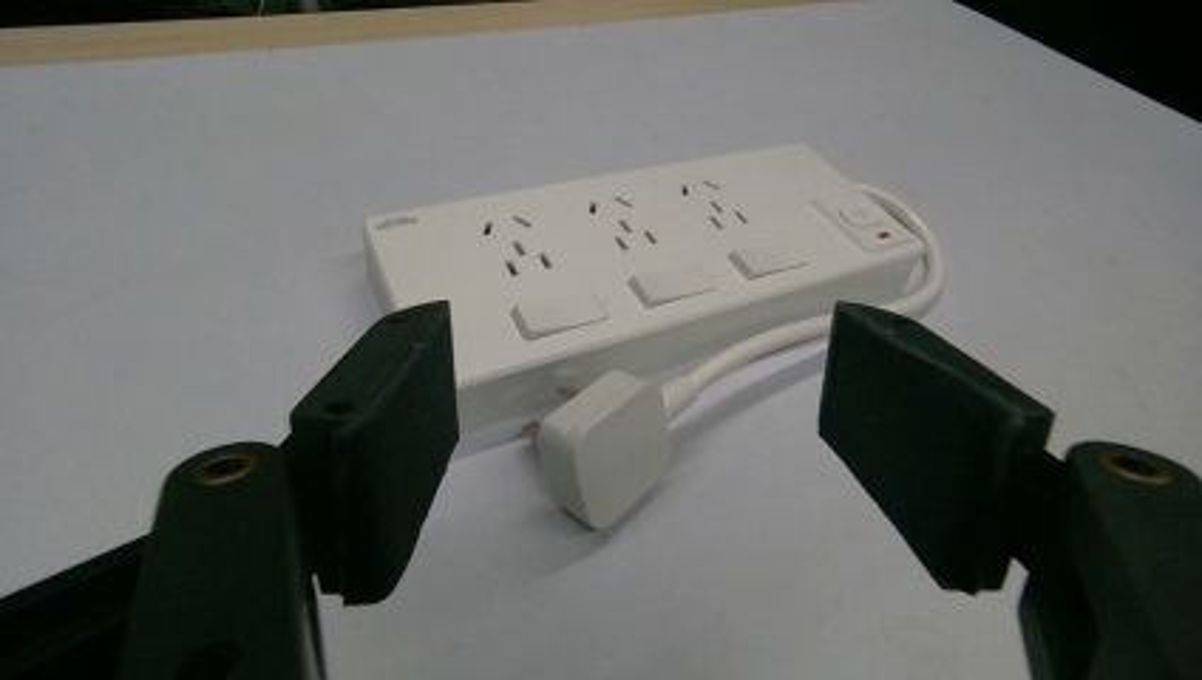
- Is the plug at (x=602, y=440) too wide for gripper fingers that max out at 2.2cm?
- yes
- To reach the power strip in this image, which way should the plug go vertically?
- up
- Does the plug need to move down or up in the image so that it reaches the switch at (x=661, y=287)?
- up
